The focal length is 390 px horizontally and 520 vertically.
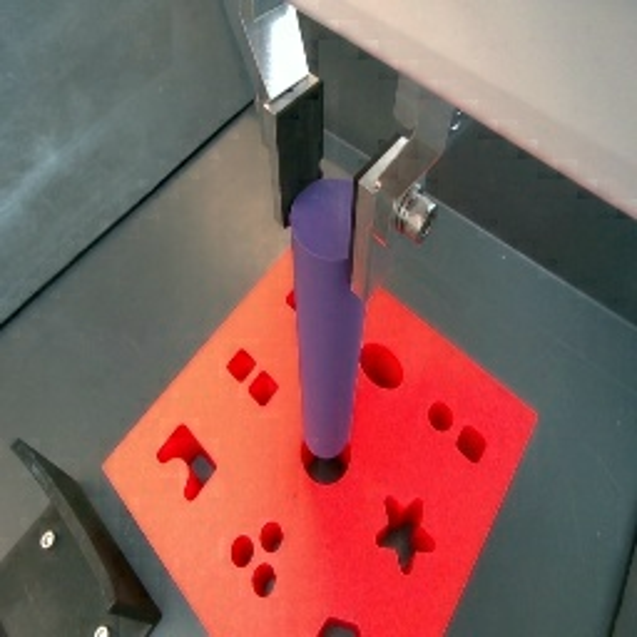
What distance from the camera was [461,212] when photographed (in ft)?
1.425

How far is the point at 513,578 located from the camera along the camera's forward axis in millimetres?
282

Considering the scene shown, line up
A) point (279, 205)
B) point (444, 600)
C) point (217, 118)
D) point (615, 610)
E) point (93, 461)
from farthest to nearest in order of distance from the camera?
point (217, 118) → point (93, 461) → point (615, 610) → point (444, 600) → point (279, 205)

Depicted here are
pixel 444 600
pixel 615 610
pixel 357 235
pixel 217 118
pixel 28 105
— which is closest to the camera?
pixel 357 235

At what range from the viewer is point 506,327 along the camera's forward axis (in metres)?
0.373

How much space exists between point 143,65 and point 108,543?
15.83 inches

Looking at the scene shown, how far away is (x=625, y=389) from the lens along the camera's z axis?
341 millimetres

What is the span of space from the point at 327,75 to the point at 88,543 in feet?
1.386

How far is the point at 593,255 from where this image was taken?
36.1 centimetres

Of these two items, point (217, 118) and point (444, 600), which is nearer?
point (444, 600)

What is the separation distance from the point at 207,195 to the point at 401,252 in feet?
0.771

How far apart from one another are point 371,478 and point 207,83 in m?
0.433

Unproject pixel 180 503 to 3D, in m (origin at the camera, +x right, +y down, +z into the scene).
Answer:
(-0.090, 0.096, 0.267)

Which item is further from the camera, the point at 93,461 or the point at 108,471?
the point at 93,461

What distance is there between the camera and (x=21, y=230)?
402mm

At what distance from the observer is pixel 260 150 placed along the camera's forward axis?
1.632 feet

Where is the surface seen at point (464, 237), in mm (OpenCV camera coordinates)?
(167, -66, 422)

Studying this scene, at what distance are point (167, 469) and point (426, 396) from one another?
7.65 inches

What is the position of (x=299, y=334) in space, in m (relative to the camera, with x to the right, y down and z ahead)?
(-0.005, 0.006, 0.178)

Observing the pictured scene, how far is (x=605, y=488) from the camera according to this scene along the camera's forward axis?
30.6 cm

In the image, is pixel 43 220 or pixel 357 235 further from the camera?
pixel 43 220

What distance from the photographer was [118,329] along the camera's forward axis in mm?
389

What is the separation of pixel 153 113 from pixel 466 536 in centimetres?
47.2
